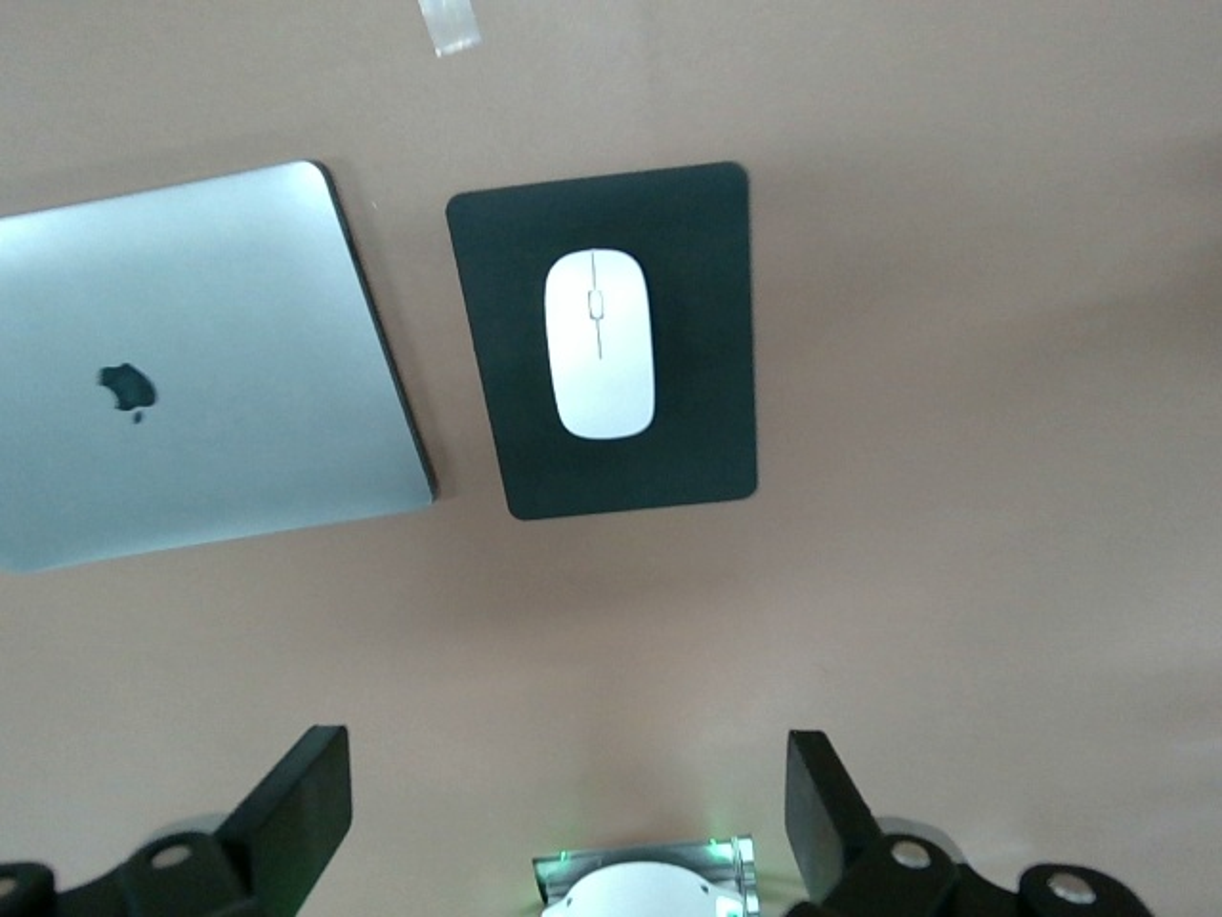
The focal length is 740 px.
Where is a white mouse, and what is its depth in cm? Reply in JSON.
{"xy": [596, 297], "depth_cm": 40.8}
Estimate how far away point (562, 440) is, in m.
0.465
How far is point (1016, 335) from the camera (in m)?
0.434
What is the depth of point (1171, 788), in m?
0.627
